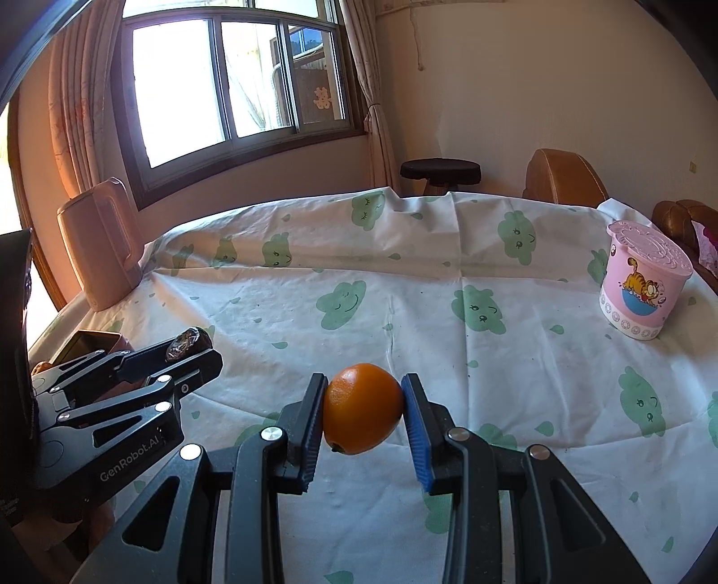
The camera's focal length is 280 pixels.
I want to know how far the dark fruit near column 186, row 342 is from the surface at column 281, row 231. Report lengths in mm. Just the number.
223
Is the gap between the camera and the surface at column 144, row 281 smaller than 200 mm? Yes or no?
No
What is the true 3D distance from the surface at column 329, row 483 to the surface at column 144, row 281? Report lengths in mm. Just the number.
472
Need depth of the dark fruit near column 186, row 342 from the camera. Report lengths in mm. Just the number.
149
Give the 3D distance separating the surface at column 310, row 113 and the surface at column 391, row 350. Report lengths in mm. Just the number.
2041
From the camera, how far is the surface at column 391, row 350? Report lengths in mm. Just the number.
202
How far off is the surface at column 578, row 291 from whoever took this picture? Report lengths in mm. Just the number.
222
